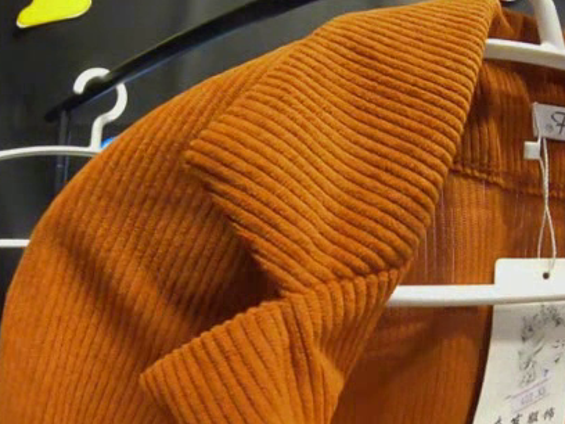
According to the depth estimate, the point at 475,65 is 0.11 metres from the camera.
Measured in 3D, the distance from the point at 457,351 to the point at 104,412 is 0.12 metres.
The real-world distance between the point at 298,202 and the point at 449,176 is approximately 0.07 metres.
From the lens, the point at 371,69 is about 0.11 metres away.
